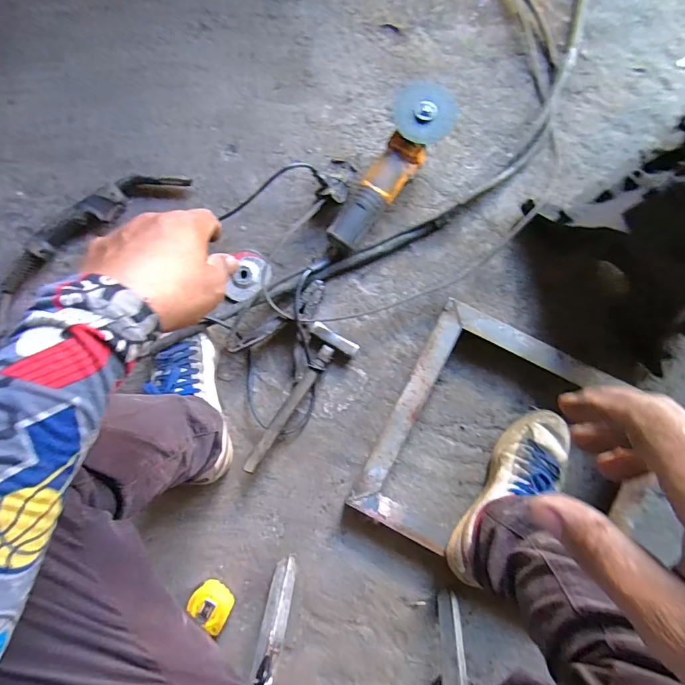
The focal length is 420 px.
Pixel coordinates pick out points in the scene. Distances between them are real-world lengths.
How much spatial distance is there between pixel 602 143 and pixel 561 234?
23.1 cm

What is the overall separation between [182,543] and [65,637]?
1.418ft

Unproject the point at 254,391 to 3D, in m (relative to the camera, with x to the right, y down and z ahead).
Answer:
(-0.149, 0.084, 0.705)

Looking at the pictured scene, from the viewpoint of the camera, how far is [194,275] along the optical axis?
0.846 ft

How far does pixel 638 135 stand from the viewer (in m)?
0.754

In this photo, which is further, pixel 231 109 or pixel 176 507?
pixel 231 109

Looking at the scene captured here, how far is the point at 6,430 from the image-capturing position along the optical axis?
7.39 inches

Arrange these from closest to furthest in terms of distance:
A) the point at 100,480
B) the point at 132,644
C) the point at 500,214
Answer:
the point at 132,644 → the point at 100,480 → the point at 500,214

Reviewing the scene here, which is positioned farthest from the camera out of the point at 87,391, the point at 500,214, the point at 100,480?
the point at 500,214

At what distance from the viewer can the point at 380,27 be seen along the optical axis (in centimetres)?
77.7

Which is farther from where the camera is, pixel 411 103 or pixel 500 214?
pixel 500 214

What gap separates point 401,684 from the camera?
0.649m

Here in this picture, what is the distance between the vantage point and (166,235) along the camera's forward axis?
10.29 inches

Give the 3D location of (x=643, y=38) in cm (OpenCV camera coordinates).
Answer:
(56.4, -56.9, 77.9)

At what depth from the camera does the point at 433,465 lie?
0.690m

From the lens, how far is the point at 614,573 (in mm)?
159

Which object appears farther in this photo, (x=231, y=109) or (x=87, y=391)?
(x=231, y=109)

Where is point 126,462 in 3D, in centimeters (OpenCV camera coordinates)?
(-20.2, 11.3, 39.0)

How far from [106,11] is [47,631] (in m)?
1.003

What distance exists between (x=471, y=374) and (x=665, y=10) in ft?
2.583

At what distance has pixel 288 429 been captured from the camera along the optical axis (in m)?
0.689

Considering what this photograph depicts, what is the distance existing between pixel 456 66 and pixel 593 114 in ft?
0.869

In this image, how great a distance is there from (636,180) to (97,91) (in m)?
0.924
